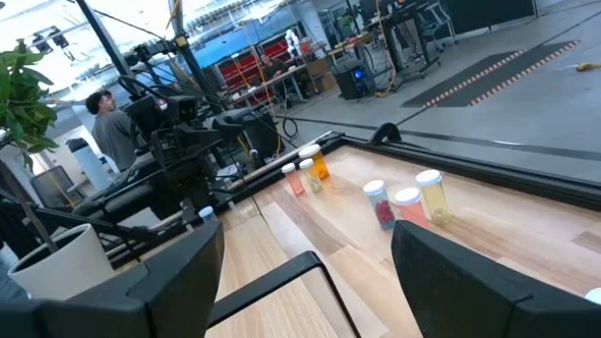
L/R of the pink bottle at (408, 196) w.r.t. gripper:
right
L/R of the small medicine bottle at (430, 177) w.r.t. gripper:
right
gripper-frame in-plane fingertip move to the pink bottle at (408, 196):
right by 0.134 m; down by 0.092 m
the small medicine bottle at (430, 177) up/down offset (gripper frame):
down by 0.077 m
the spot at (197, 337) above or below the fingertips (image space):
below
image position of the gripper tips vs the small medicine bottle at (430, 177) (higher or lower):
lower
